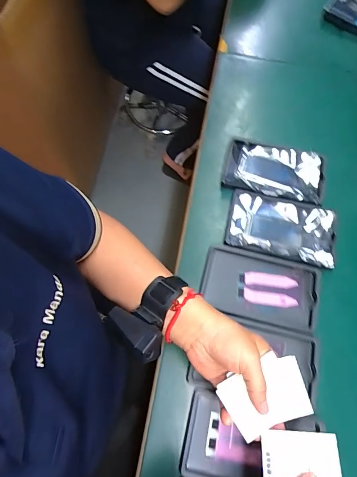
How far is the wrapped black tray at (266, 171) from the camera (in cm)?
51.7
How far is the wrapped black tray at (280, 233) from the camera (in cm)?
48.5
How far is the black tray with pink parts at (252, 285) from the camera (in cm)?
46.2
